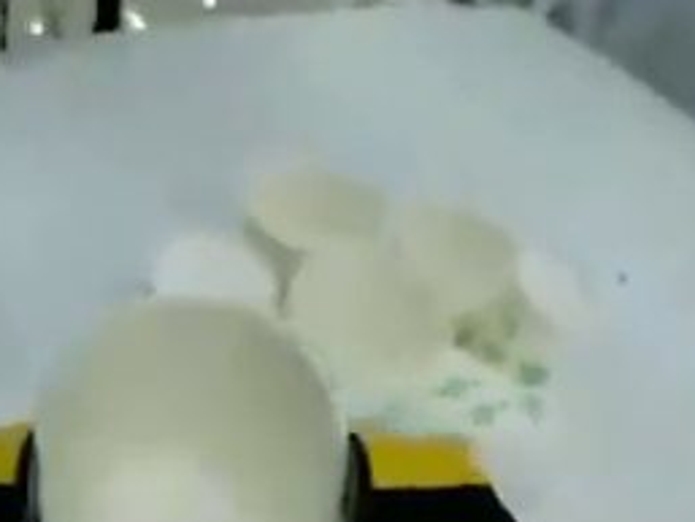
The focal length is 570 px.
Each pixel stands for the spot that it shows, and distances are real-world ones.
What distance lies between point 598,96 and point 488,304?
646 mm

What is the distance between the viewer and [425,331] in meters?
0.242

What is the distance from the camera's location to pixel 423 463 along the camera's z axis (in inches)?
4.04

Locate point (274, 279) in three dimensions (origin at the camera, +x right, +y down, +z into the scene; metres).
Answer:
(-0.030, 0.008, 0.240)

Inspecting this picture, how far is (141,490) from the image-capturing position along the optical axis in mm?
98

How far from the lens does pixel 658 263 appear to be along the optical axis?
494 mm

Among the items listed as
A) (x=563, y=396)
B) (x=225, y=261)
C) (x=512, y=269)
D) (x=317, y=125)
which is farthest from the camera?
(x=317, y=125)

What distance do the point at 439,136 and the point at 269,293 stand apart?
14.05 inches

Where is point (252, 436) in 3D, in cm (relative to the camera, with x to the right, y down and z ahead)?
(-1.8, 3.7, 11.4)

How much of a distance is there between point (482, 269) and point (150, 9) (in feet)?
9.116

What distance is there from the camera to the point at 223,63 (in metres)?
0.544

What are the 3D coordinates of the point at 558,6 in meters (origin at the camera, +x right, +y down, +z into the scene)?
(0.794, -0.835, 1.794)

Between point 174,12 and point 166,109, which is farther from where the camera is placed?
point 174,12

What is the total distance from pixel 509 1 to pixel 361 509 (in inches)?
84.29

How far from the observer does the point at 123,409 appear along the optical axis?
0.109m

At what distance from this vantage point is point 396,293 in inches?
9.84

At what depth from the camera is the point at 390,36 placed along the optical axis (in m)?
0.715

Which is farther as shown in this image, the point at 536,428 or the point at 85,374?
the point at 536,428

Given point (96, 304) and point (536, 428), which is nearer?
point (536, 428)

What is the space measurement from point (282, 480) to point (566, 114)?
0.684 metres

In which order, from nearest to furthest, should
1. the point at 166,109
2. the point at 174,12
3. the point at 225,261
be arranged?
the point at 225,261, the point at 166,109, the point at 174,12

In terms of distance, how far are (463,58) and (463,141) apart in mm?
235

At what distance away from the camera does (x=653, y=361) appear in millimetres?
395
